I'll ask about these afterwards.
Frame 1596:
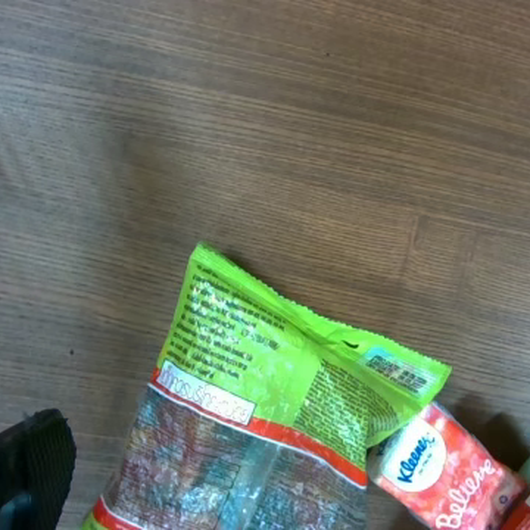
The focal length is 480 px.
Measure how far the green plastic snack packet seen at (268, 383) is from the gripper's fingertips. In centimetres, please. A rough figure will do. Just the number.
13

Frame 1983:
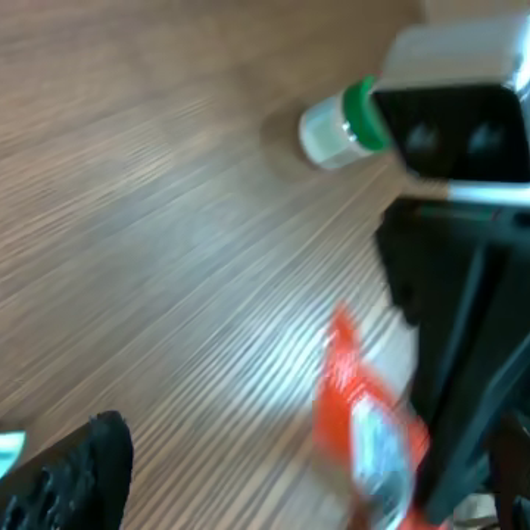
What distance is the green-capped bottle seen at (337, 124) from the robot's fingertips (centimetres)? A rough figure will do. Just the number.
38

